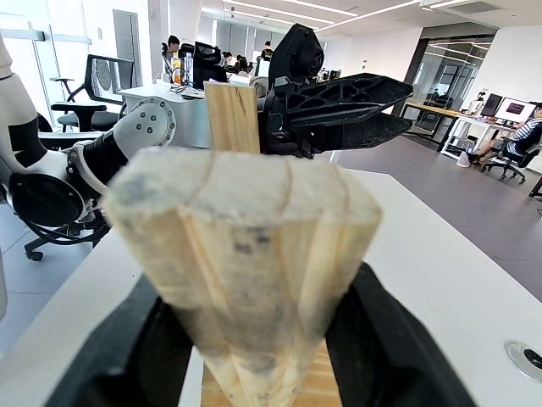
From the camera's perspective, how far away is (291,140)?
16.6cm

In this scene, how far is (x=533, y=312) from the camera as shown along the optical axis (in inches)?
14.73

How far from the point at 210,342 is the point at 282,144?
13.2 centimetres

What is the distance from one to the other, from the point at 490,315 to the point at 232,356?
0.444 metres

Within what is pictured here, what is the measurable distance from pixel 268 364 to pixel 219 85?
0.134 metres

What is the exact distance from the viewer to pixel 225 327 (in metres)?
0.066

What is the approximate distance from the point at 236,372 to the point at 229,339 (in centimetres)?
2.1

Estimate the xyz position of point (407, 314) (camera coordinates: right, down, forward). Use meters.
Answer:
(0.033, 0.021, 0.061)

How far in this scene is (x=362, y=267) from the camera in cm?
7.1

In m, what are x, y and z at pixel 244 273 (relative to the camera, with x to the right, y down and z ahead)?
(-0.005, 0.010, 0.055)

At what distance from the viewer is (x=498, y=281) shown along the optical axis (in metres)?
0.425

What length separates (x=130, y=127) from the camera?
0.871 feet

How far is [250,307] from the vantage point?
61mm

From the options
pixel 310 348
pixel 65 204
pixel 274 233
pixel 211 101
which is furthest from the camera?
pixel 65 204

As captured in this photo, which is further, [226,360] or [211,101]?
[211,101]

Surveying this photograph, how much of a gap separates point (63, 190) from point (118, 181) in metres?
0.283

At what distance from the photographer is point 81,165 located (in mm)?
272

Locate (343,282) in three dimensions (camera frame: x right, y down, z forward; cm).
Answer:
(1.8, 1.4, 6.2)

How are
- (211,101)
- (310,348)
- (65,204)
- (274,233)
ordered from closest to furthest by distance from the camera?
1. (274,233)
2. (310,348)
3. (211,101)
4. (65,204)

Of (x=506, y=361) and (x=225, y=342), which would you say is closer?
(x=225, y=342)

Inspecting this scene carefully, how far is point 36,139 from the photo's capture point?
0.263m

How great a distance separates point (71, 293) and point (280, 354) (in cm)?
29.7

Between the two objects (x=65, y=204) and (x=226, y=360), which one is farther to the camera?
(x=65, y=204)
